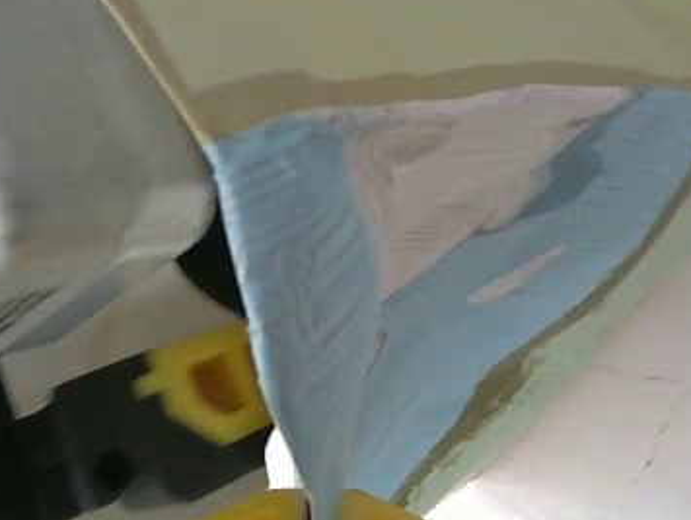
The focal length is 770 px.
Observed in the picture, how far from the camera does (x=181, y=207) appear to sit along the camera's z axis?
0.073 meters

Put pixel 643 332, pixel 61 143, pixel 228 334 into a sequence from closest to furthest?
pixel 61 143 < pixel 228 334 < pixel 643 332

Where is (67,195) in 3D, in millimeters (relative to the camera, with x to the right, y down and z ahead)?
(-24, -5, 64)

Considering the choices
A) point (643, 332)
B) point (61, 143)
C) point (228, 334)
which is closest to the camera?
point (61, 143)

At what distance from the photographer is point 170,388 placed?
12.7 cm

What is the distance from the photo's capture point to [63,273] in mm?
69

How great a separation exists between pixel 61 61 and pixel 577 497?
12.40 inches

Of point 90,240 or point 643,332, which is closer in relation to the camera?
point 90,240

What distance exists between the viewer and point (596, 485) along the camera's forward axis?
12.88 inches

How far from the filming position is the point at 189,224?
0.076 m

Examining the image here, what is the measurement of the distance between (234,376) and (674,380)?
0.235 m

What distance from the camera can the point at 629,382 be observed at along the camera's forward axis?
0.322m

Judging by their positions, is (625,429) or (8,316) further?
(625,429)

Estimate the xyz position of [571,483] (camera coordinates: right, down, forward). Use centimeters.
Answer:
(9.6, 9.6, 33.2)

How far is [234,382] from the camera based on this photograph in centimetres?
13.6

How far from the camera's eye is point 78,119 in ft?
0.217

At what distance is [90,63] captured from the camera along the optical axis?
69mm

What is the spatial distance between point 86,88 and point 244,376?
3.11 inches

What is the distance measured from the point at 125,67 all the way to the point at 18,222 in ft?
0.065

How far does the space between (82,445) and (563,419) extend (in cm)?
25.9

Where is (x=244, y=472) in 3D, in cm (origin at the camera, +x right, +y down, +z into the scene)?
(-1.7, 3.6, 13.0)

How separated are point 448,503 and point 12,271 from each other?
1.067ft
